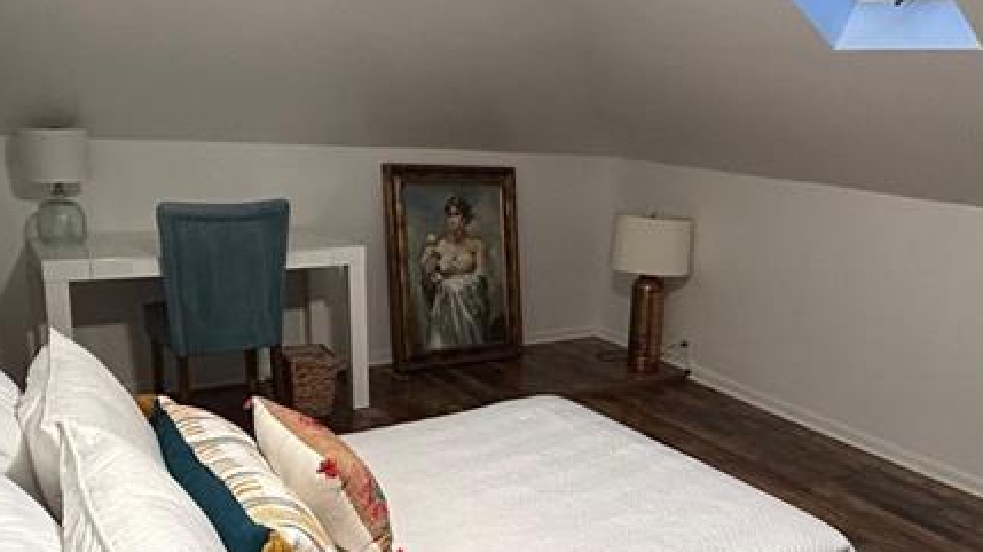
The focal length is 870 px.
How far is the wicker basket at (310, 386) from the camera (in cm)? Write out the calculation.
Opposite edges: (315, 343), (316, 419)
Real size ≈ 30.5 cm
Size in pixels = √((316 - 315)² + (419 - 343)²) = 76 px
Depth = focal length × real size / size in pixels = 870 × 30.5 / 76 = 349.1 cm
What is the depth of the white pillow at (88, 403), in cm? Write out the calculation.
Opposite edges: (49, 331), (59, 515)
Real size ≈ 34.1 cm
Size in pixels = √((59 - 49)² + (515 - 331)²) = 184 px
Depth = focal length × real size / size in pixels = 870 × 34.1 / 184 = 161.2 cm
